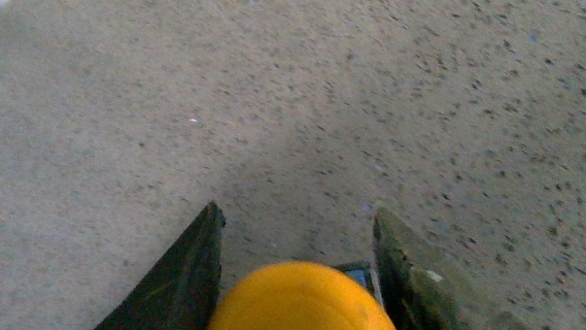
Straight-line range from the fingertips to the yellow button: 3.6 cm.
